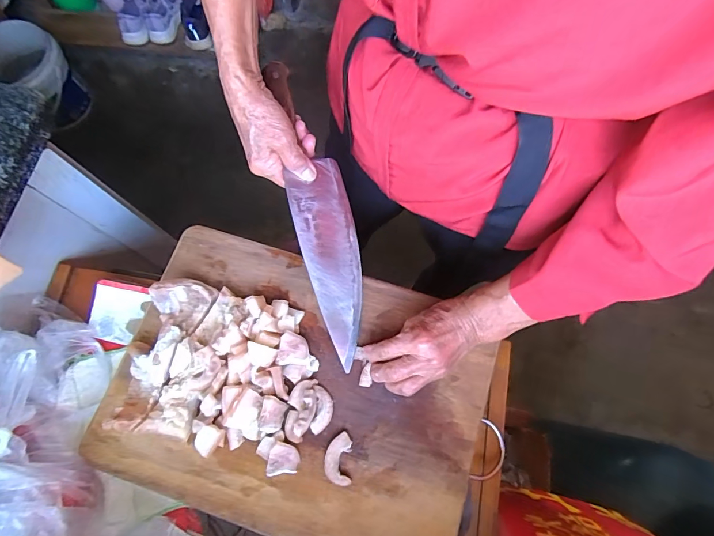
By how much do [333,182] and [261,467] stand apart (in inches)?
12.51

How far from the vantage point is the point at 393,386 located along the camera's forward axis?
38.7 centimetres

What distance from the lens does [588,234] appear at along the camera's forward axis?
293 millimetres

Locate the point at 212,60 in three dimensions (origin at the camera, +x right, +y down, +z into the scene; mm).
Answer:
(-491, -703, 1306)

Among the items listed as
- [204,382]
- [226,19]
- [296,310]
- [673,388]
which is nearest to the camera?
[226,19]

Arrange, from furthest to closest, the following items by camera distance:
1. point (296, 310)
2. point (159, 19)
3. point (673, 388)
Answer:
point (159, 19) > point (673, 388) > point (296, 310)

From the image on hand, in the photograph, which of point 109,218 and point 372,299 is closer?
point 372,299

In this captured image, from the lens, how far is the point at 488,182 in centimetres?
32.4

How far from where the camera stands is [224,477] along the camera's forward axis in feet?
1.302

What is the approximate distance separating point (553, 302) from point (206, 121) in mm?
1248

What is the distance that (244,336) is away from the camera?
1.369 ft

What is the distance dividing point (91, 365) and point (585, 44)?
55.6 cm

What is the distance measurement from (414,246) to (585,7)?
58.8cm

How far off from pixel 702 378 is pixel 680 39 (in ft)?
4.501

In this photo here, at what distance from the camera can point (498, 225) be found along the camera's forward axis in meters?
0.385

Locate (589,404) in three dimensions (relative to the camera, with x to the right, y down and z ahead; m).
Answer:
(0.627, 0.368, 1.038)

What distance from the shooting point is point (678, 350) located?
115.6cm

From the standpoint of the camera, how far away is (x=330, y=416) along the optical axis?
0.413 meters

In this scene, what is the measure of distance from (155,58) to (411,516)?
5.232 ft

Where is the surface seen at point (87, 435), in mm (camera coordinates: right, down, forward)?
(-288, 179, 412)

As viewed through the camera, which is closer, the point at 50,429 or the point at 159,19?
the point at 50,429

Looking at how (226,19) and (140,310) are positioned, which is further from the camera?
(140,310)

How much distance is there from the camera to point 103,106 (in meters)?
1.330
